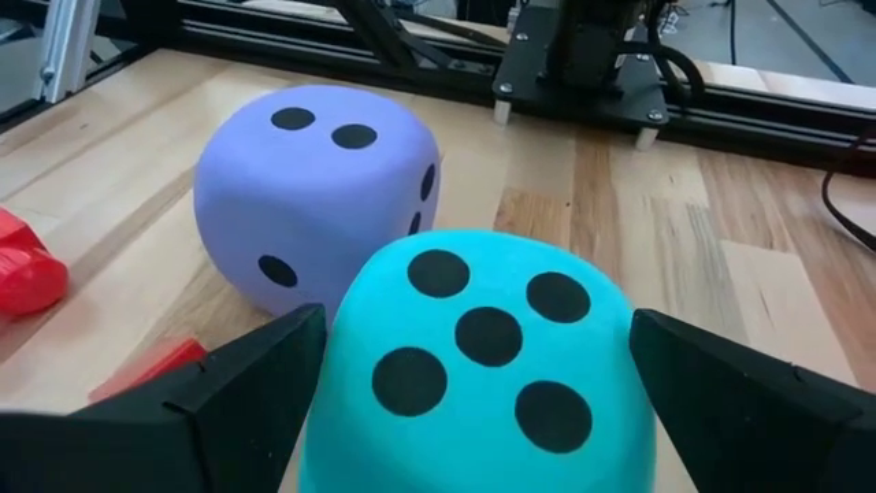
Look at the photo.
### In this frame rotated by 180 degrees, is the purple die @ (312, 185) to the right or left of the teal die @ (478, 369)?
Right

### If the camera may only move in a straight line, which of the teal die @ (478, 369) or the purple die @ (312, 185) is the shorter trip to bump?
The teal die

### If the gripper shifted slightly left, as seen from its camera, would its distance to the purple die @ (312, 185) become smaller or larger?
Smaller

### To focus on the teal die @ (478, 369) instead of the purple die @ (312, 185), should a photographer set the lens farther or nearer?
Nearer

